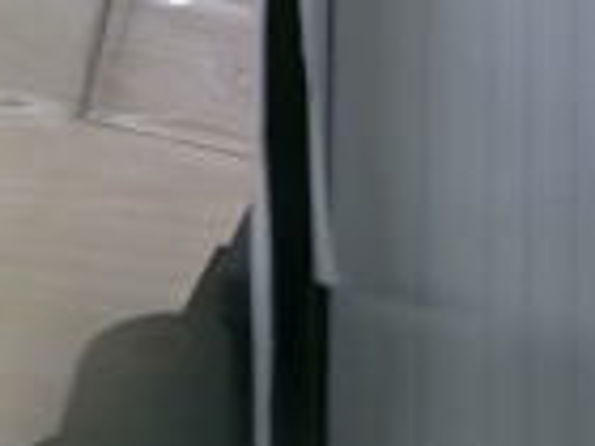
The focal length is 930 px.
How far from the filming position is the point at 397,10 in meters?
0.069

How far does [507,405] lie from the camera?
0.229 ft

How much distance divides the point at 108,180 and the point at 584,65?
239 millimetres

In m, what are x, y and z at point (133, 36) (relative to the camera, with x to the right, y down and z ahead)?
(-0.048, -0.057, 0.286)

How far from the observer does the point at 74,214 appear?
0.972 ft

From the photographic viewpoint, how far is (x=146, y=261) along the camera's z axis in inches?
11.59

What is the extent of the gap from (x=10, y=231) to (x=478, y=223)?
9.88 inches

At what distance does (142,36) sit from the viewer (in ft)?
0.936

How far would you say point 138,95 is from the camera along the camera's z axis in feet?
0.945

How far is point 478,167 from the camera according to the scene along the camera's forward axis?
0.226ft

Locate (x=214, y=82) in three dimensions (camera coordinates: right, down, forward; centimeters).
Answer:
(-2.4, -4.2, 28.3)

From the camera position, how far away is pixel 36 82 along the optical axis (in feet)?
0.960

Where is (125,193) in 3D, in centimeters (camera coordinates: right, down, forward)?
(-5.0, -1.0, 29.3)

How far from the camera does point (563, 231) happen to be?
2.68 inches
